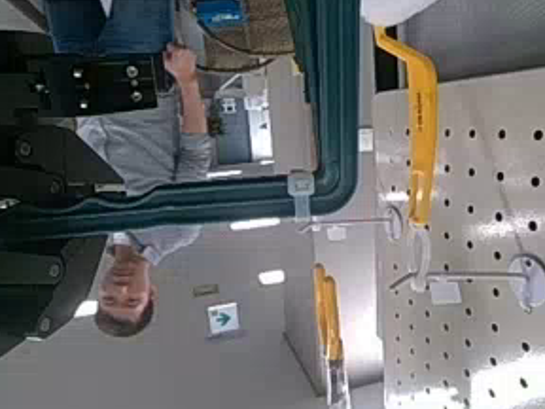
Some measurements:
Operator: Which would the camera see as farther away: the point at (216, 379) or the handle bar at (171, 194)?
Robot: point at (216, 379)
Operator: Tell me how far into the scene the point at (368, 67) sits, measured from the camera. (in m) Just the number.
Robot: 0.48
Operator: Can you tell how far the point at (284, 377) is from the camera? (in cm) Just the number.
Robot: 306
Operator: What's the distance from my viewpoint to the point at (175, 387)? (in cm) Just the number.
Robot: 301
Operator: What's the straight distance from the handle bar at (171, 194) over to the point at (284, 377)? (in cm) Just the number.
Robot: 323
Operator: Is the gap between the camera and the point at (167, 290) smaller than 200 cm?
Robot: No.
